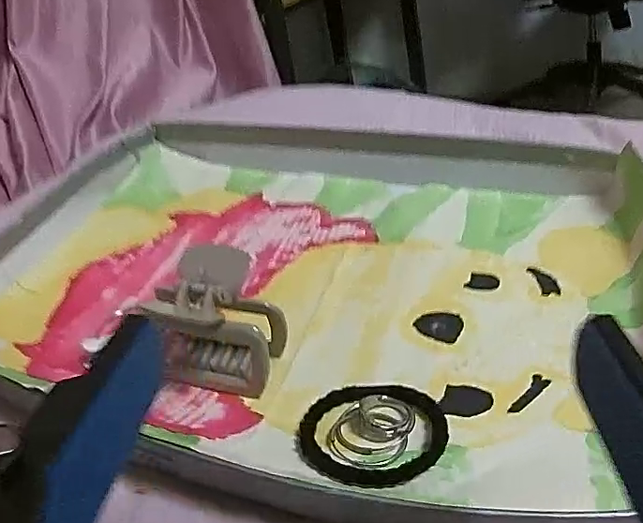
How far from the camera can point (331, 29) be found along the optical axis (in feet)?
6.726

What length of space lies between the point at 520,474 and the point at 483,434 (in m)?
0.024

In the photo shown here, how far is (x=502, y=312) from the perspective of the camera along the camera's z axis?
266mm

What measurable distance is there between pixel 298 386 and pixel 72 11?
0.848m

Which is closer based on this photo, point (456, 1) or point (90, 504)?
point (90, 504)

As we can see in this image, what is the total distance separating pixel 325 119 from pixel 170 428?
0.343 meters

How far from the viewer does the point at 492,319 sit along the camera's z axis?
263 mm

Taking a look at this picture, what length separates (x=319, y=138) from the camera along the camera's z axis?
393 millimetres

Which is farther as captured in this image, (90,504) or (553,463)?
(553,463)

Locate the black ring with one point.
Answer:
(371, 432)

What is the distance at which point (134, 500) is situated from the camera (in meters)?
0.204

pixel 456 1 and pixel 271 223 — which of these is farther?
pixel 456 1

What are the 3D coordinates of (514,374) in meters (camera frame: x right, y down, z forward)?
(0.081, 0.050, 0.234)

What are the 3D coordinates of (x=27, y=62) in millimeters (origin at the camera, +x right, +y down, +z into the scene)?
(-474, -295, 790)

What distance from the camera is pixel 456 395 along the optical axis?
0.751ft

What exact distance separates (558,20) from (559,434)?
197.9 centimetres

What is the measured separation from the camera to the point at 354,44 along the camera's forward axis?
210.4 cm

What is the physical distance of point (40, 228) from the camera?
0.337 m
